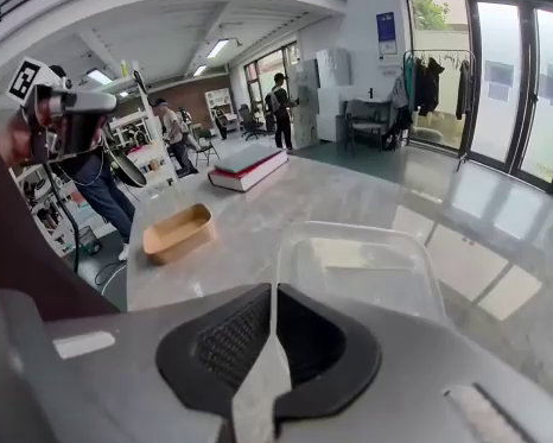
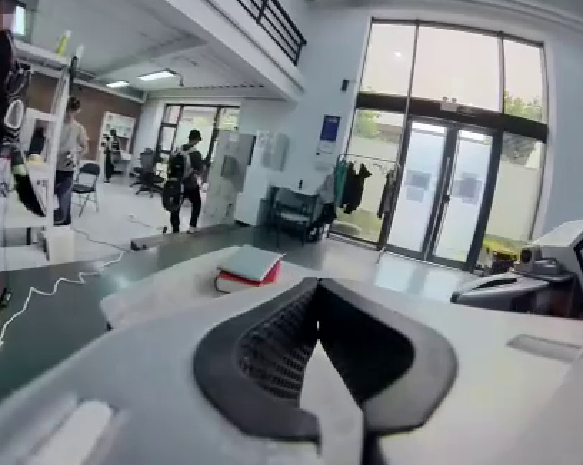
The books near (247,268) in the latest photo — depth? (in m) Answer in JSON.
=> {"value_m": 0.712}
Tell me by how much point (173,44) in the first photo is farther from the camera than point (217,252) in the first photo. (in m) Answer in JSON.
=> {"value_m": 1.956}
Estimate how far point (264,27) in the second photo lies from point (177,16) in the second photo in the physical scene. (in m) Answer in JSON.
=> {"value_m": 1.544}
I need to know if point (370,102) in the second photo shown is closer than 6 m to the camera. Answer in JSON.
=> {"value": true}
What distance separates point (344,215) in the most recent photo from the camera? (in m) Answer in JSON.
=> {"value_m": 3.773}
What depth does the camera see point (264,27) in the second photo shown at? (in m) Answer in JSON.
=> {"value_m": 2.207}
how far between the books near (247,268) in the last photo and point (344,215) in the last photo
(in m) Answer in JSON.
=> {"value_m": 3.272}
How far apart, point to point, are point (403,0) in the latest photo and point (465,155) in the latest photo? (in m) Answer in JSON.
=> {"value_m": 3.093}
